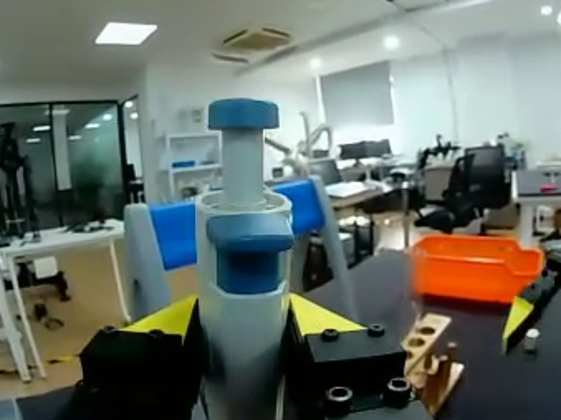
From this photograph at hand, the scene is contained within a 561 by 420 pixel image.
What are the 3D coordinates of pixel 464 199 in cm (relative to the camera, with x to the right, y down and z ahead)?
(146.1, -4.7, 252.6)

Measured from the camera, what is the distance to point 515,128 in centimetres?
417.1

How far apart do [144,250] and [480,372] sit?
45.8 cm

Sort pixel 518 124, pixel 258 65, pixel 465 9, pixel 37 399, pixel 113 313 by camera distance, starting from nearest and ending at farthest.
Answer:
pixel 37 399 → pixel 113 313 → pixel 465 9 → pixel 518 124 → pixel 258 65

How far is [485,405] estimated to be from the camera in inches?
12.79

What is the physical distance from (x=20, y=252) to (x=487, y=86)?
563.3cm

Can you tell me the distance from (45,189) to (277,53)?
14.354 ft

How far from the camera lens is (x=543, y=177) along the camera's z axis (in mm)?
1935

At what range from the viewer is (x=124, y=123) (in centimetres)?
573.6

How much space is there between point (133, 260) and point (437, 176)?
412.0 cm

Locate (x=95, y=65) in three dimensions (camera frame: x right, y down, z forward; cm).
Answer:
(-269.0, -208.1, 430.0)

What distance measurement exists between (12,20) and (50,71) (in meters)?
2.021

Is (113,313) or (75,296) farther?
(75,296)

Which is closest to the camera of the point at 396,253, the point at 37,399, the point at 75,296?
the point at 37,399

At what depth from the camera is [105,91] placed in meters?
5.426

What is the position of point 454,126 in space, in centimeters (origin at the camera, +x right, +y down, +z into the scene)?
(272.9, -120.5, 488.5)

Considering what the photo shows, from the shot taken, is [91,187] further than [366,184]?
Yes

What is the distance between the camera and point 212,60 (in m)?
4.964

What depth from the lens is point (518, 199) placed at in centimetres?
154.7

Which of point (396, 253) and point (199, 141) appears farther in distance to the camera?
point (199, 141)

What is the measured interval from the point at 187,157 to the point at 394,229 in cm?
309.7

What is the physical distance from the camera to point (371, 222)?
289.9cm

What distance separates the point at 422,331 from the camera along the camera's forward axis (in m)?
0.407
